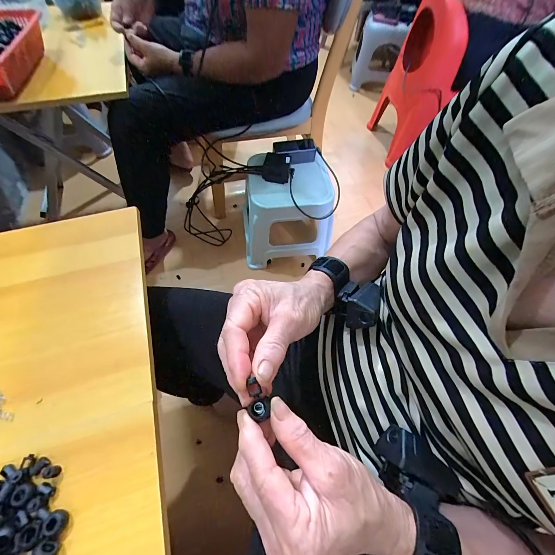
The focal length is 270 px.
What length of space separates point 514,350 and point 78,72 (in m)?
1.10

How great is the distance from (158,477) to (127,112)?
828 millimetres

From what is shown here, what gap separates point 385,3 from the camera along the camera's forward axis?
4.800ft

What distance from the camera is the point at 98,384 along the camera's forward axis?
0.29 m

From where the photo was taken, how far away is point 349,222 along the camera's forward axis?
1106mm

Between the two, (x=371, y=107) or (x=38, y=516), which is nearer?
(x=38, y=516)

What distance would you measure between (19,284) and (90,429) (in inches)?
8.62

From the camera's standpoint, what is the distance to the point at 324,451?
183 millimetres

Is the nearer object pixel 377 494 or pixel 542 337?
pixel 542 337

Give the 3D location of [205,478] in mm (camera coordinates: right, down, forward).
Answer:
(-174, 487, 660)

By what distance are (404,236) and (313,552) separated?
9.40 inches

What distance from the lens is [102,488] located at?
252mm

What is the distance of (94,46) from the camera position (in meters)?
0.77

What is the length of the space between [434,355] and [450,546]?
0.422 ft

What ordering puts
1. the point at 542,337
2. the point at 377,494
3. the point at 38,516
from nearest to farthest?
the point at 542,337 < the point at 377,494 < the point at 38,516

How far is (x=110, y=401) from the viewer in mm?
287

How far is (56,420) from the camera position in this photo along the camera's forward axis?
276 mm

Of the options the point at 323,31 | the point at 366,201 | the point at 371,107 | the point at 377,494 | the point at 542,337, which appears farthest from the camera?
the point at 371,107

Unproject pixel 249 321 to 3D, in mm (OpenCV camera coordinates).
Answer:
(-22, 35, 219)

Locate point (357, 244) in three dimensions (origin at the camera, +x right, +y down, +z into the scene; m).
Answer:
(0.102, -0.043, 0.349)

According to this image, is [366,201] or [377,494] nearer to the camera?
[377,494]

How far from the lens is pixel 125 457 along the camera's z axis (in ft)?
0.87

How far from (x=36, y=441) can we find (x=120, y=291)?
16.7 centimetres
